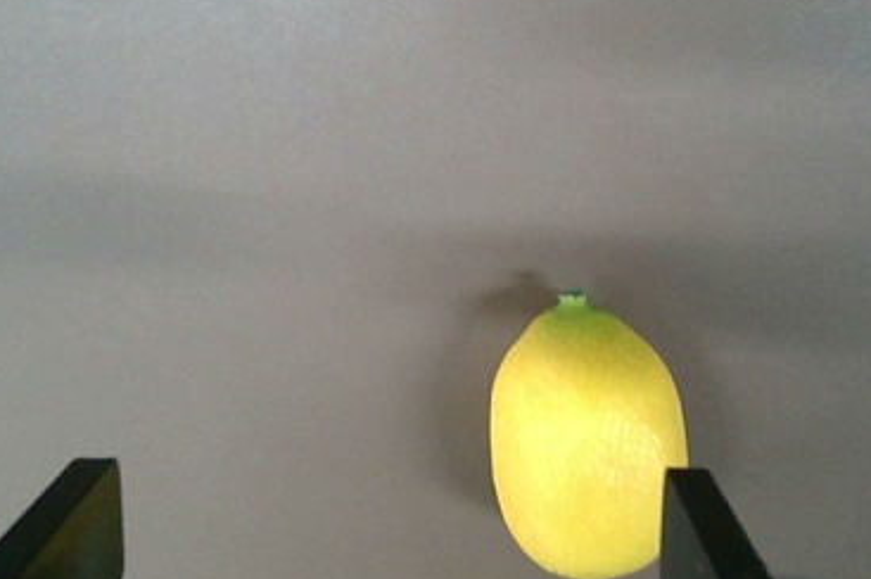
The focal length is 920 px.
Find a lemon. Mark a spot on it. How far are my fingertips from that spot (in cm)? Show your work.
Where the fingertips would meet: at (393, 512), depth ≈ 16.4 cm
Lemon: at (589, 428), depth ≈ 27.2 cm
Ahead = object depth - fingertip depth = 27.2 - 16.4 = 10.8 cm
Right of the fingertips ≈ 5.1 cm
Down from the fingertips ≈ 1.6 cm
Straight-line distance = √(ahead² + right² + down²) = √(10.8² + 5.1² + 1.6²) = 12.1 cm
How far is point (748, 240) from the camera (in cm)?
31.3
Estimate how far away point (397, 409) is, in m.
0.33
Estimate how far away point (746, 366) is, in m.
0.32
